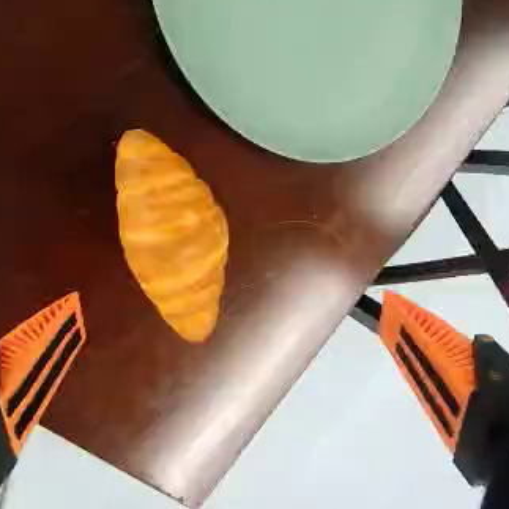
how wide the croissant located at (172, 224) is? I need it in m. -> Somewhere near 0.065 m.
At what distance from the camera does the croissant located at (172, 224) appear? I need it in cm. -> I'd estimate 22.0 cm.
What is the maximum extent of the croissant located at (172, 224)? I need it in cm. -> It measures roughly 12.2 cm.
